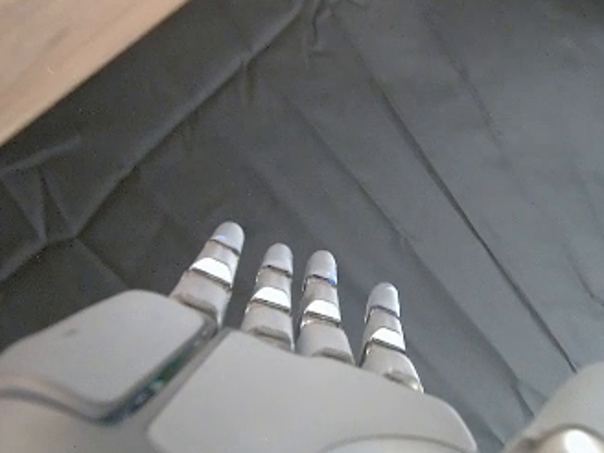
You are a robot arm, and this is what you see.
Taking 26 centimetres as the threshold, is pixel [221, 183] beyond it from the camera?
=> Yes
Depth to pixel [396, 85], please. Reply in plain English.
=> Roughly 50.2 centimetres from the viewpoint.
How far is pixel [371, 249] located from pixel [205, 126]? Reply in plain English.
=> Around 24.1 centimetres, point to point.
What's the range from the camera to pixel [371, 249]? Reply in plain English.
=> 52.4 centimetres.
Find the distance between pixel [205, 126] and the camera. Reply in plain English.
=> It's roughly 48.6 centimetres from the lens.
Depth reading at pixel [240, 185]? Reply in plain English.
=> Roughly 49.6 centimetres.
